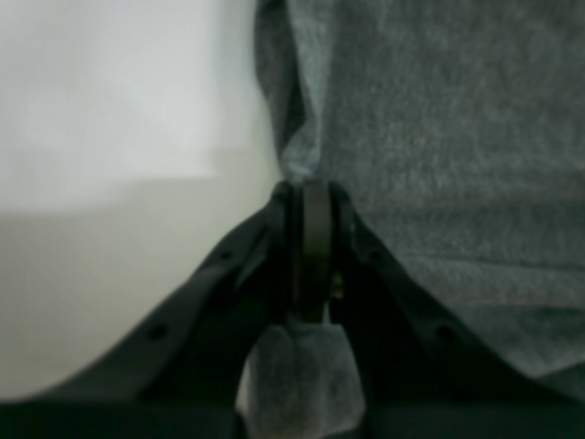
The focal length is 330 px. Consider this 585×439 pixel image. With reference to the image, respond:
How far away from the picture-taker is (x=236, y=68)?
119 mm

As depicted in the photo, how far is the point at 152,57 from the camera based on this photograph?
4.79 inches

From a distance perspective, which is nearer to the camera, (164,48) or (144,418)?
(144,418)

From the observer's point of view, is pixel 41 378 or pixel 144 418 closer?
pixel 144 418

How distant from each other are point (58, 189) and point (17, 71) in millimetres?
46

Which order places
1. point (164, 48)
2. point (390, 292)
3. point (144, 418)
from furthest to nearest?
point (164, 48) → point (390, 292) → point (144, 418)

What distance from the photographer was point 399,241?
0.128 meters

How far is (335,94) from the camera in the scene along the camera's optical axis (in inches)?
4.84

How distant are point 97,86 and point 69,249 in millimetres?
65

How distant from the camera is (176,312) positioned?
0.221 ft

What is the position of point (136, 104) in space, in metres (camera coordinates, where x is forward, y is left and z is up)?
(0.125, 0.057, 0.042)

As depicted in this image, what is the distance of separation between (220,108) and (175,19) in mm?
34

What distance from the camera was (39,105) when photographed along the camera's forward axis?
5.07 inches

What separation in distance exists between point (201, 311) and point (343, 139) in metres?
0.083

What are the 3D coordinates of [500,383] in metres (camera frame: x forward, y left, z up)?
(0.051, -0.034, -0.027)

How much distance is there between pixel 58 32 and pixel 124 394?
0.134m

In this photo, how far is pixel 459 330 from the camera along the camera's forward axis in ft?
0.208

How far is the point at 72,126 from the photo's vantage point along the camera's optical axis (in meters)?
0.129

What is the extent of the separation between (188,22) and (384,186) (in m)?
0.092

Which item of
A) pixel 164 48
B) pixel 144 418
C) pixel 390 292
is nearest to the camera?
pixel 144 418

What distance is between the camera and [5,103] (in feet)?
0.426

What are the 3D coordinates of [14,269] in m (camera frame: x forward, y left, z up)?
(0.140, 0.114, -0.021)
